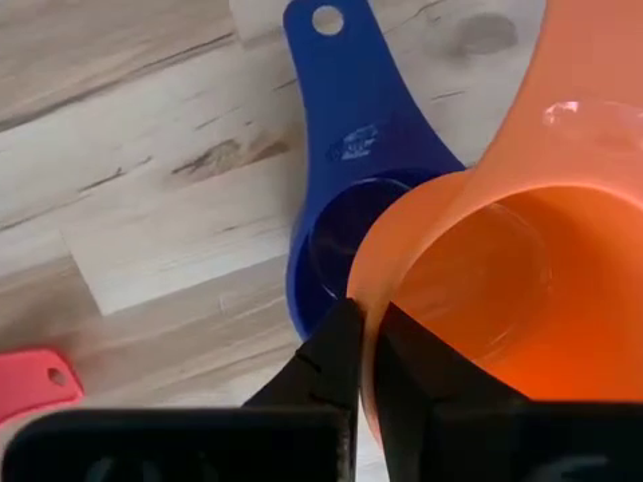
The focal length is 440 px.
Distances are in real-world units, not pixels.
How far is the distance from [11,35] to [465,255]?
0.622 feet

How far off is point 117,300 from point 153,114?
86 mm

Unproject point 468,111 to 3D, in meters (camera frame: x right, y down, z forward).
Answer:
(0.068, -0.060, 0.201)

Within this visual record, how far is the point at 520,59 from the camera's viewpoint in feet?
0.650

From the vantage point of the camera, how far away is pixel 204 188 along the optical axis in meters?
0.194

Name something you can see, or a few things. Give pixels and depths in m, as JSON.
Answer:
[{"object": "dark blue cup", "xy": [348, 161], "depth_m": 0.153}]

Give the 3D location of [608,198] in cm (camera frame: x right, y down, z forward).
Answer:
(6.5, -1.0, 9.8)

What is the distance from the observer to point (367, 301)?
96mm

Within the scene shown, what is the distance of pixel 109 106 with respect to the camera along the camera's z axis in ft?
0.592

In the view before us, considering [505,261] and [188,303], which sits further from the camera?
[188,303]

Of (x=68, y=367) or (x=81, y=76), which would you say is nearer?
(x=81, y=76)

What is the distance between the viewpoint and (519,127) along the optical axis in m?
0.090

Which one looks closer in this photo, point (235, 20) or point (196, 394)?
point (235, 20)

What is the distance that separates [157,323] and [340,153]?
0.122 m

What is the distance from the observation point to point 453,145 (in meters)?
0.204

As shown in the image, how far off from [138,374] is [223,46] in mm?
156

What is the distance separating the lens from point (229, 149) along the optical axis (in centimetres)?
19.1

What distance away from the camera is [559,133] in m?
0.091
